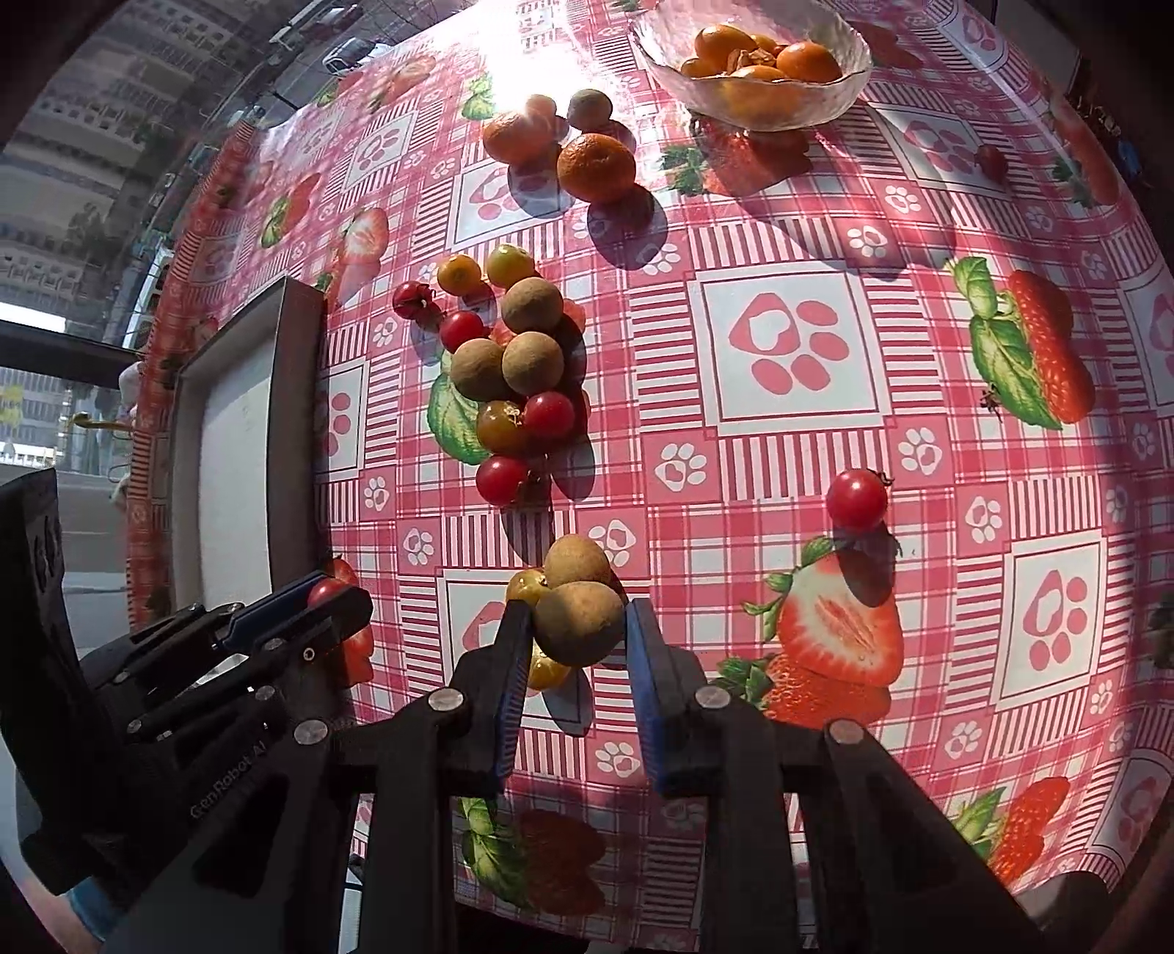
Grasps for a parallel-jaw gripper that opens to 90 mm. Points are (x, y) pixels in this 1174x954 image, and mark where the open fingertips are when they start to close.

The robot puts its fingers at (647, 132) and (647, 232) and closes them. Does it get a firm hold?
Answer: No

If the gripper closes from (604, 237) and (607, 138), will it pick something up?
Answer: Yes

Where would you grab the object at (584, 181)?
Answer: [[550, 205], [660, 162]]

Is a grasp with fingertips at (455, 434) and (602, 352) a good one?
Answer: Yes

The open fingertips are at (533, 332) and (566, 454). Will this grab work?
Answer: No

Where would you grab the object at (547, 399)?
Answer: [[449, 435], [617, 376]]

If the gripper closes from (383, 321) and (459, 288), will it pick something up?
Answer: No

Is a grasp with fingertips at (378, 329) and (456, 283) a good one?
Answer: No

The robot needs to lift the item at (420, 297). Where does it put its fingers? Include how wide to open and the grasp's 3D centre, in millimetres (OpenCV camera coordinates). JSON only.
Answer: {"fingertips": [[409, 351], [429, 263]], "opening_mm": 52, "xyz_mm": [-83, -102, 210]}

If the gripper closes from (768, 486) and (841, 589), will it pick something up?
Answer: No

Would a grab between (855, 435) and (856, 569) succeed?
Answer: Yes

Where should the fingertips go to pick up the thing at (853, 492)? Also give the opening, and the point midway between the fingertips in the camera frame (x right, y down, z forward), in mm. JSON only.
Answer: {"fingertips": [[838, 443], [860, 561]], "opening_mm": 42, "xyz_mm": [96, 0, 137]}

